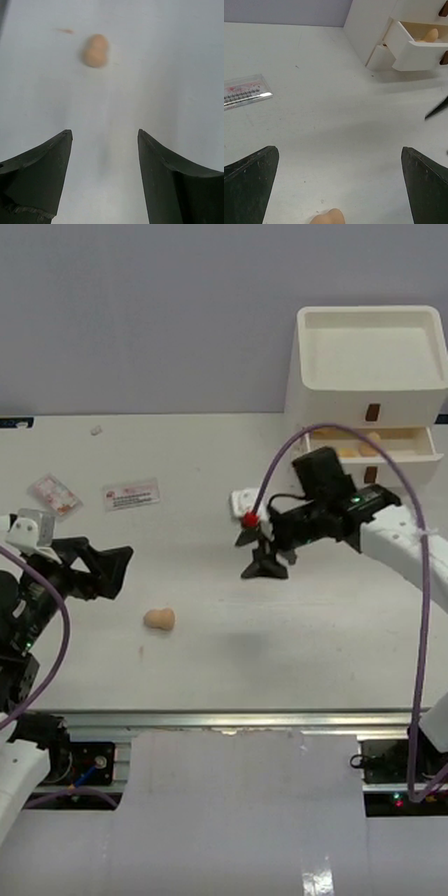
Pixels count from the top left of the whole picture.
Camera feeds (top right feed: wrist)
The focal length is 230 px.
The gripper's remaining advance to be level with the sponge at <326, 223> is 2 cm.
